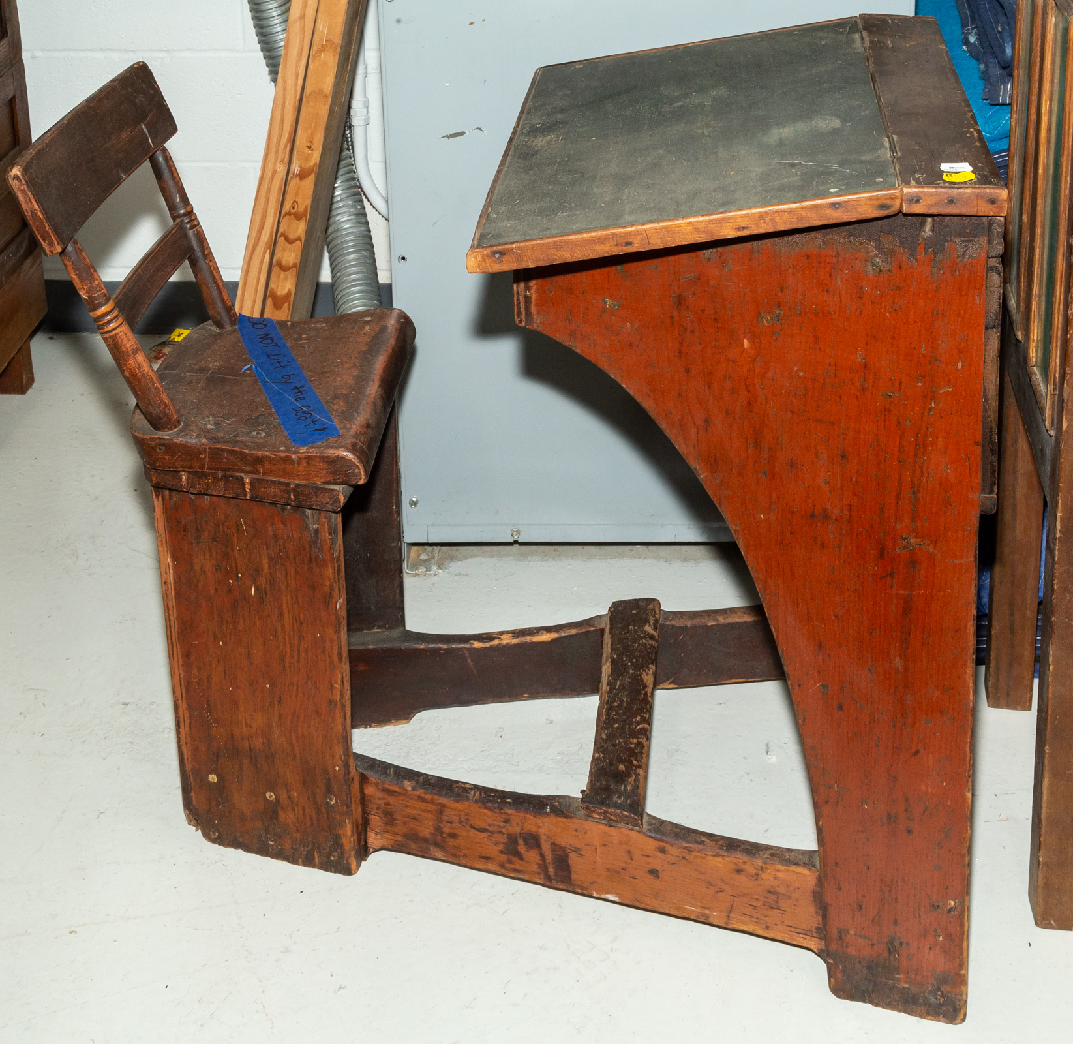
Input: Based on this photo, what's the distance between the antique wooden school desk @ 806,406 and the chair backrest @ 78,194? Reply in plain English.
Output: Estimated: 0.88 m.
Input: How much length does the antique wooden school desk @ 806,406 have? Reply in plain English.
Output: Around 1.05 m long.
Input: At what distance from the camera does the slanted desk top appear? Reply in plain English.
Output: About 2.12 m.
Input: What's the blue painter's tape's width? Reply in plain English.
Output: roughly 0.05 m
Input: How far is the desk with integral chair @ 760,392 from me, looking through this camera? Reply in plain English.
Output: The camera is 2.04 m from the desk with integral chair @ 760,392.
